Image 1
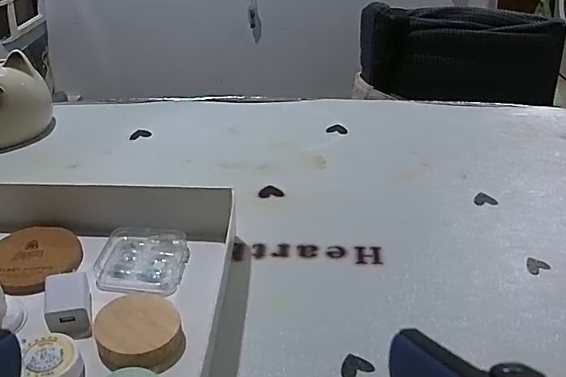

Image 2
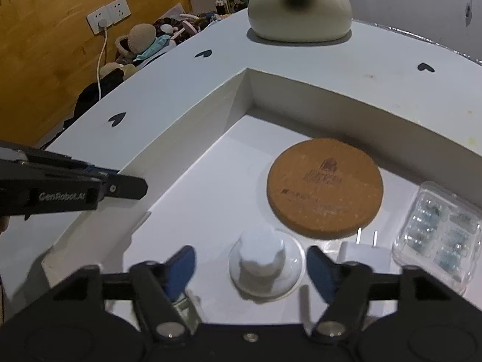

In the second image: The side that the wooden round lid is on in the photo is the right.
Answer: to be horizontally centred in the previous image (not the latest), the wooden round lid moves right.
